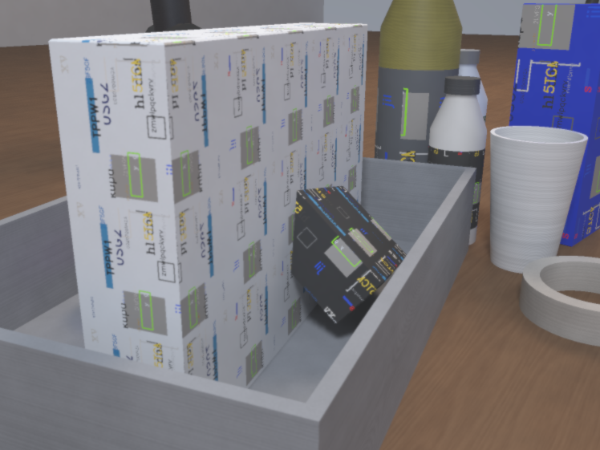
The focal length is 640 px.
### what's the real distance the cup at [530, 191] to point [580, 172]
95 mm

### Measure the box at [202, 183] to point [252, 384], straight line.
137 mm

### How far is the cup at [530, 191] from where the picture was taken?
491 mm

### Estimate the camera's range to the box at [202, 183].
277 mm

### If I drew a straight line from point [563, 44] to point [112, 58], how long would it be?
425 mm

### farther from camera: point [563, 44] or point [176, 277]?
point [563, 44]

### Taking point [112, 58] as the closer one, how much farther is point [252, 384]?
112 mm

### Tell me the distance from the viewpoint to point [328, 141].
433 mm

